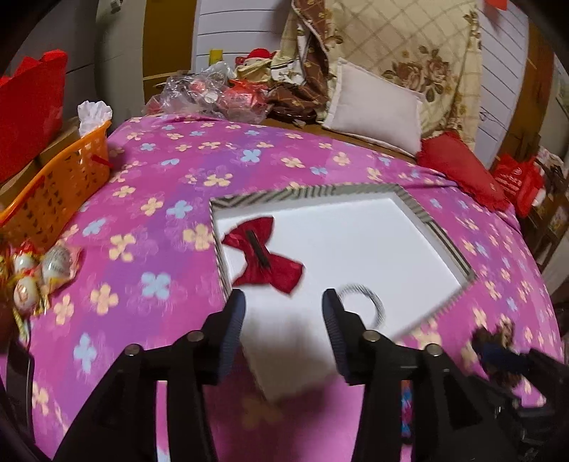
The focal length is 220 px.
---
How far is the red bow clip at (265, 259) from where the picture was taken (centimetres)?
22.6

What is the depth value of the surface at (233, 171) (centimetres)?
37.6

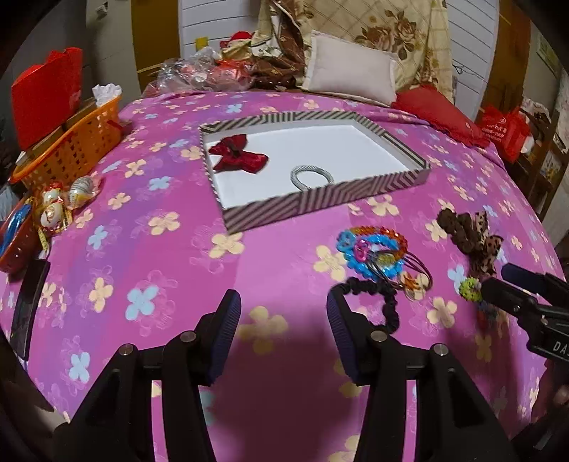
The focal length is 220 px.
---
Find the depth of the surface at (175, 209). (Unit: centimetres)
24.9

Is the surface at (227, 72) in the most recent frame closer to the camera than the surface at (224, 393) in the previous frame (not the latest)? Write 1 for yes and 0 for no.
0

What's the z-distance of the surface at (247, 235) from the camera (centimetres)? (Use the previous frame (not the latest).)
24.8

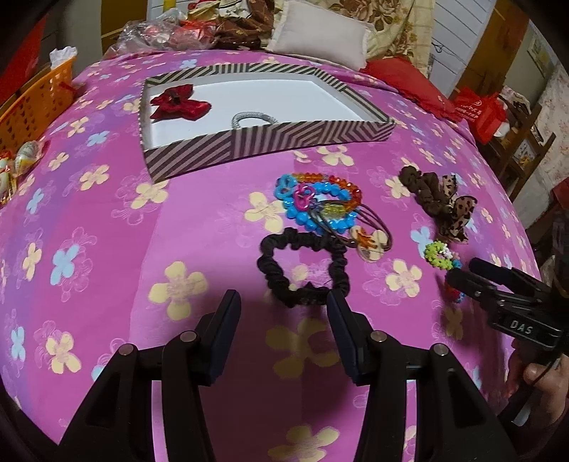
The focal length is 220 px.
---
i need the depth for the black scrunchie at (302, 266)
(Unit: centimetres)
16.0

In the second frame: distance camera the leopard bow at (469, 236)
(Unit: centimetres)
22.7

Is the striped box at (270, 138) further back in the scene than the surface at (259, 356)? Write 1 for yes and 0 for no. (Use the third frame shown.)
1

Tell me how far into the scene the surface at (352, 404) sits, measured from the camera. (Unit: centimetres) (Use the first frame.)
15.1

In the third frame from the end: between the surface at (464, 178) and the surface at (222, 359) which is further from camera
surface at (464, 178)

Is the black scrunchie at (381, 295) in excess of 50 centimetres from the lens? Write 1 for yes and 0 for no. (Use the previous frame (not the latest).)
0

